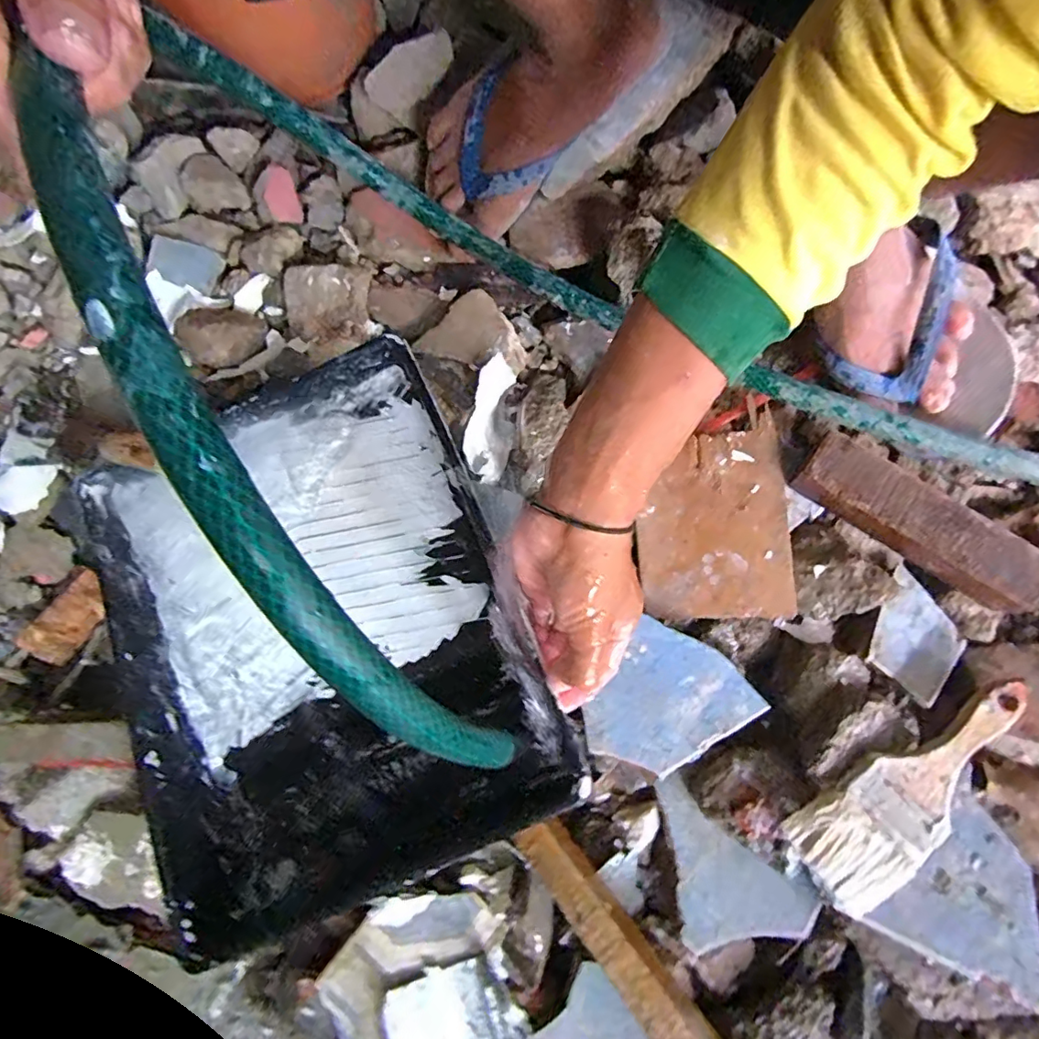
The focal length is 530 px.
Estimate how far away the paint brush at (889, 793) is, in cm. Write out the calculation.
Edges: (794, 855), (1027, 687)
True span across the line of sight ≈ 19.4 cm
Span in pixels = √((1027 − 794)² + (855 − 687)²) = 287 px
Depth = focal length × true span / span in pixels = 530 × 19.4 / 287 = 35.8 cm
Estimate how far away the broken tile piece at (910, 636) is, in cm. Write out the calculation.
Edges: (900, 565), (928, 707)
True span across the line of sight ≈ 11.0 cm
Span in pixels = √((928 − 900)² + (707 − 565)²) = 145 px
Depth = focal length × true span / span in pixels = 530 × 11.0 / 145 = 40.2 cm
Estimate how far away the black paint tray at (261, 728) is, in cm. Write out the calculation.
Edges: (228, 409), (432, 873)
True span across the line of sight ≈ 38.7 cm
Span in pixels = √((432 − 228)² + (873 − 409)²) = 507 px
Depth = focal length × true span / span in pixels = 530 × 38.7 / 507 = 40.5 cm
